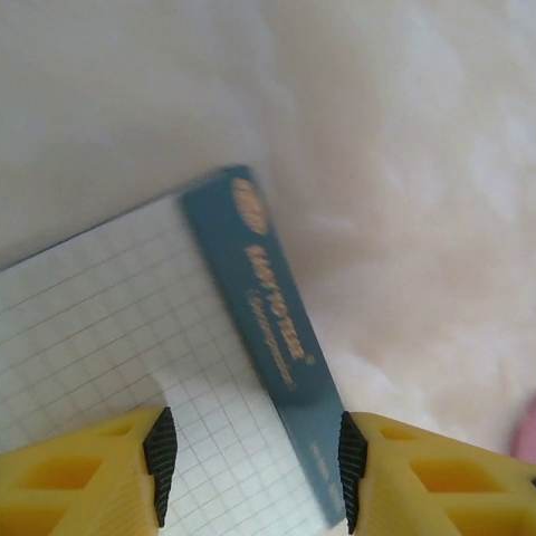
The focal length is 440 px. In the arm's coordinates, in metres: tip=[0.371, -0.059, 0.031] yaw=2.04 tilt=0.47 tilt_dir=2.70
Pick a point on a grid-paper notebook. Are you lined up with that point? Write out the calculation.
Grid-paper notebook: pixel (104, 335)
Spot straight below the gripper: (229, 397)
Offset right in the image ≈ -0.029 m
Offset up in the image ≈ 0.019 m
Image right, in the arm's axes = (cos(yaw), sin(yaw)) = (cos(2.04), sin(2.04)) = (-0.452, 0.892)
Image up, in the arm's axes = (-sin(yaw), cos(yaw)) = (-0.892, -0.452)
Move = offset right × image right + offset up × image up = -0.029 × (-0.452, 0.892) + 0.019 × (-0.892, -0.452) = (-0.004, -0.034) m
Goal = tip + move = (0.371, -0.059) + (-0.004, -0.034) = (0.367, -0.093) m
Distance to move = √((-0.004)² + (-0.034)²) = 0.034 m
Lined up (within 0.02 m)? 0.034 ≥ 0.02, so no
